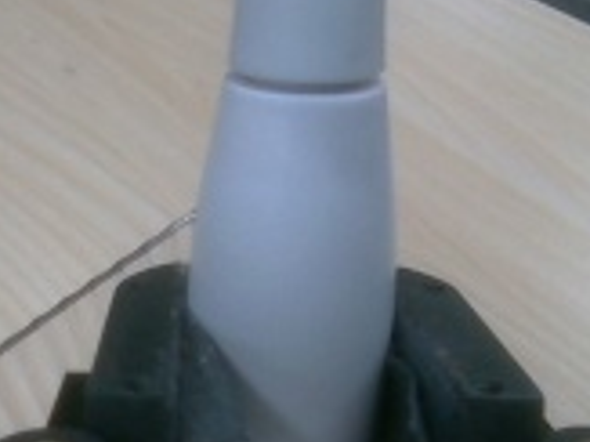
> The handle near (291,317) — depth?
I'd say 0.085 m.
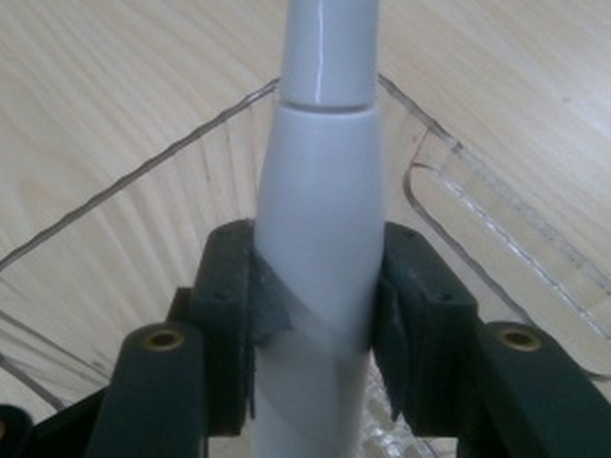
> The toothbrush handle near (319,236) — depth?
I'd say 0.084 m.
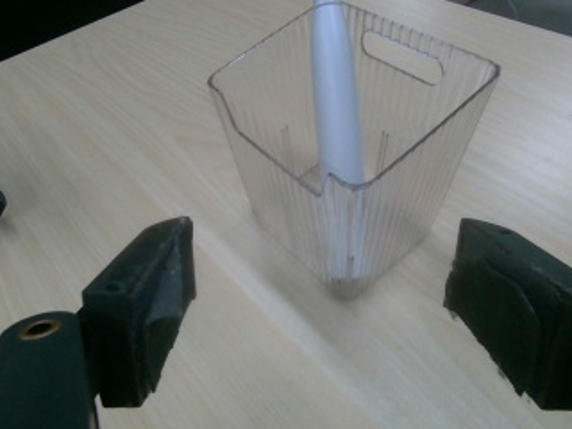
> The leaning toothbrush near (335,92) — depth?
I'd say 0.203 m.
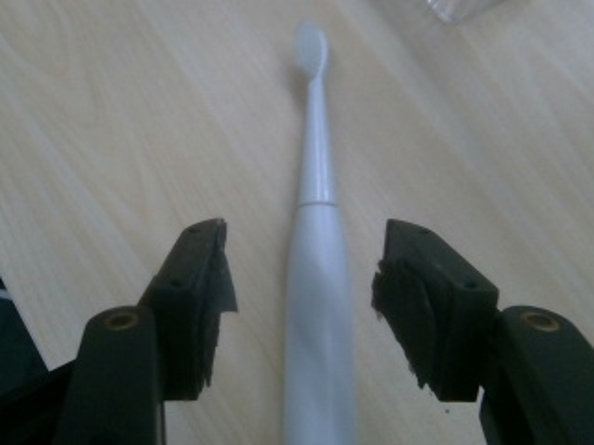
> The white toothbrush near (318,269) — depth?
I'd say 0.162 m.
